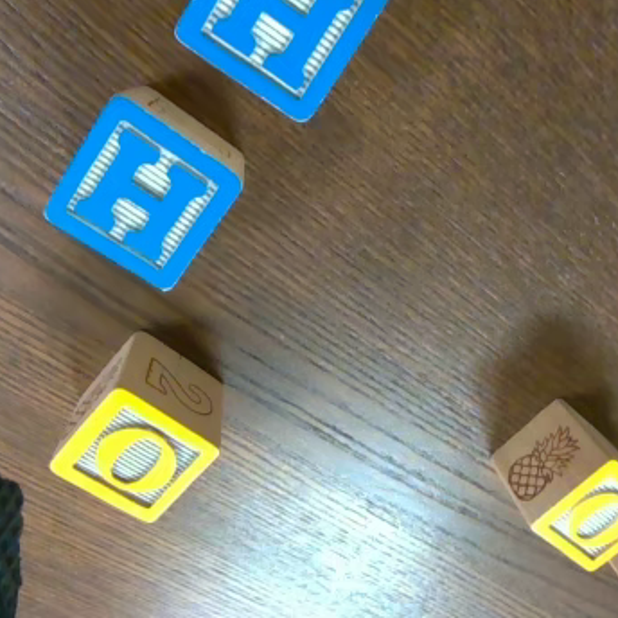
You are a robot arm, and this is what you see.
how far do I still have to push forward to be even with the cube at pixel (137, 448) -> Roughly 1.5 inches ahead of the tips.
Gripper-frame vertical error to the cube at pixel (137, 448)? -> You'd move 0.9 inches down.
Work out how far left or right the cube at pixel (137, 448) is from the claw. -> That's 1.6 inches to the left.
